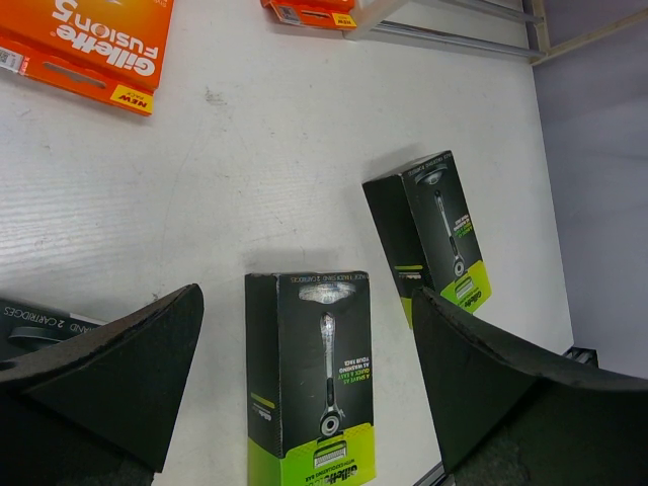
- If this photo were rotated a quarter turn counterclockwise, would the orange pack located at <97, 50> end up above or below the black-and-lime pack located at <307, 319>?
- Below.
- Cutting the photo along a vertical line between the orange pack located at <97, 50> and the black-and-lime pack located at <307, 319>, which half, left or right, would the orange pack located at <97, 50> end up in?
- Left.
